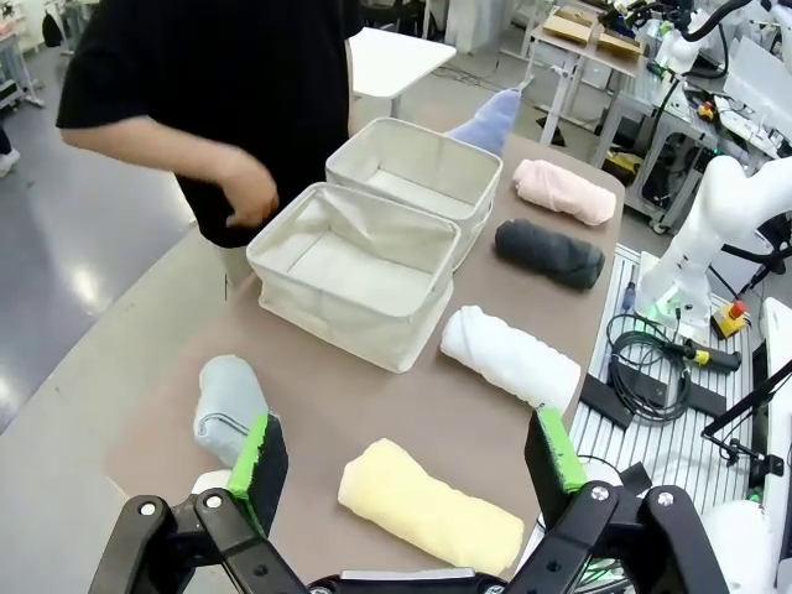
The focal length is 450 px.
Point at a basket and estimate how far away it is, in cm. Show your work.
Position in the image: (353, 265)
Edge pixels: (268, 224), (443, 308)
Size in the image = √((443 - 268)² + (308 - 224)²) = 194 px
True size ≈ 31.9 cm
Depth = focal length × true size / size in the image = 450 × 31.9 / 194 = 74.0 cm
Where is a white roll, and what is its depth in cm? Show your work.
Position in the image: (515, 361)
Edge pixels: (447, 323), (573, 394)
Size in the image = √((573 - 447)² + (394 - 323)²) = 145 px
True size ≈ 21.6 cm
Depth = focal length × true size / size in the image = 450 × 21.6 / 145 = 67.0 cm
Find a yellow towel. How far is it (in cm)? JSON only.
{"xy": [386, 488], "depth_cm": 51.1}
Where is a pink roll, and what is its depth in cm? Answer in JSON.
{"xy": [542, 185], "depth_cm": 90.3}
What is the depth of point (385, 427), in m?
0.625
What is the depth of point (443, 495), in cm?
51.2
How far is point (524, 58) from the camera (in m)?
3.796
